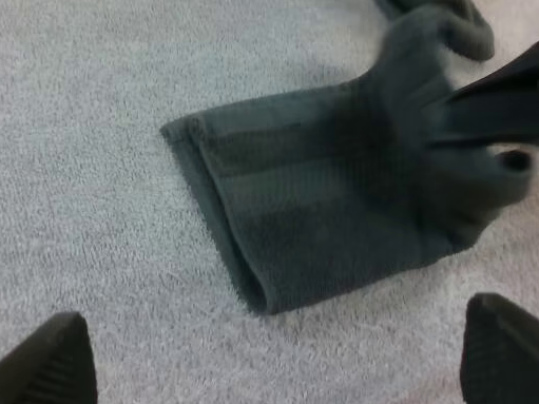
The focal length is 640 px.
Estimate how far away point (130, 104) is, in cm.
38.0
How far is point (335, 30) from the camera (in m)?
0.490
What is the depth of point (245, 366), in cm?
33.6
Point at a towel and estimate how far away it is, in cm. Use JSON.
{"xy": [323, 192], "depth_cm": 41.0}
